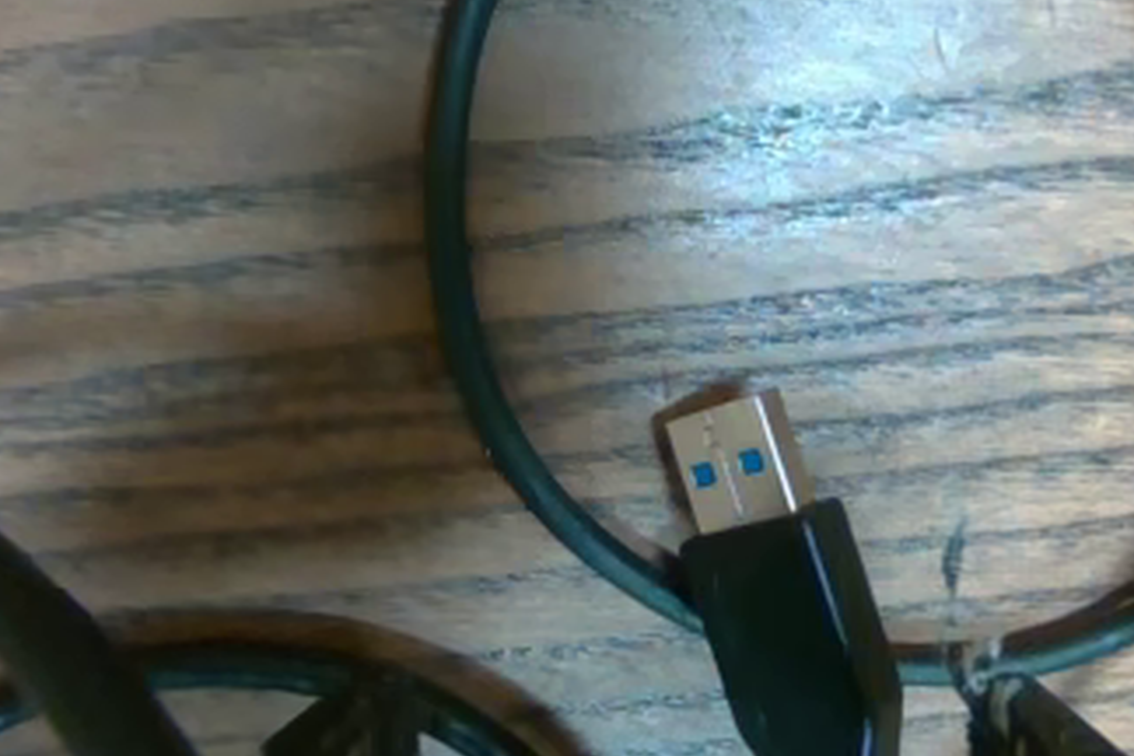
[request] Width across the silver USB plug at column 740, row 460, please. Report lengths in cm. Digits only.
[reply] 1.2
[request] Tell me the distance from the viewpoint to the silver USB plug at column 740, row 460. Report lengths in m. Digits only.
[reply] 0.116
